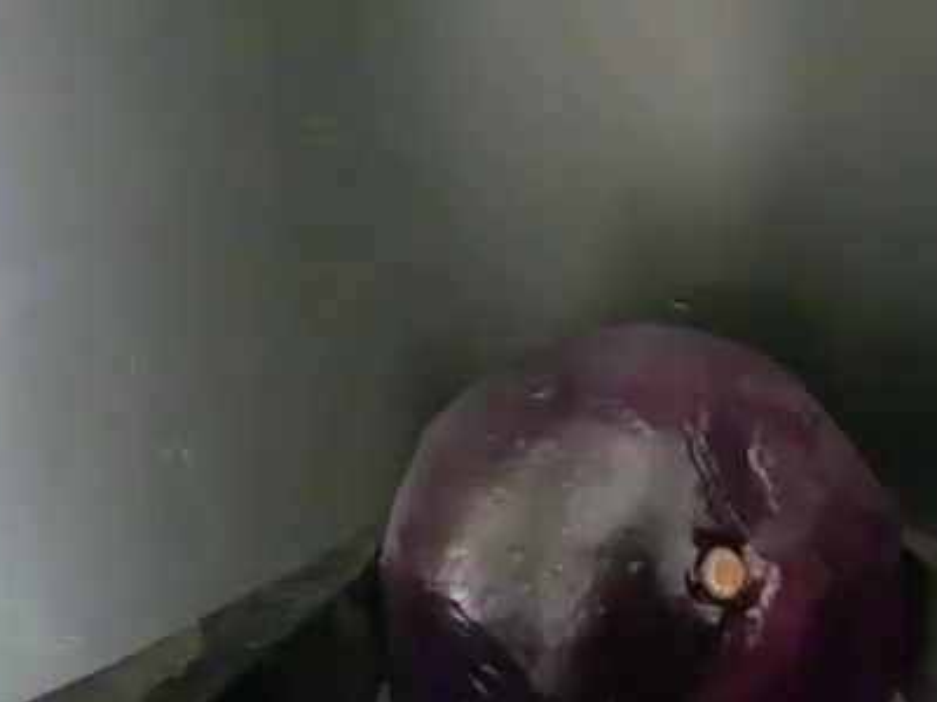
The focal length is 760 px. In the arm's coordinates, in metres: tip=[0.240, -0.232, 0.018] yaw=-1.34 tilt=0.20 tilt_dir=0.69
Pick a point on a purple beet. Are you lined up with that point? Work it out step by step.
Purple beet: pixel (643, 560)
Where the gripper would land: (639, 560)
Offset right in the image: about 0.000 m
Offset up in the image: about 0.010 m
Image right, in the arm's axes = (cos(yaw), sin(yaw)) = (cos(-1.34), sin(-1.34)) = (0.229, -0.973)
Image up, in the arm's axes = (-sin(yaw), cos(yaw)) = (0.973, 0.229)
Move = offset right * image right + offset up * image up = 0.000 * (0.229, -0.973) + 0.010 * (0.973, 0.229) = (0.010, 0.002) m
Goal = tip + move = (0.240, -0.232) + (0.010, 0.002) = (0.250, -0.230) m
Distance to move = sqrt(0.010^2 + 0.002^2) = 0.010 m
Lined up (within 0.02 m)? 0.010 < 0.02, so yes
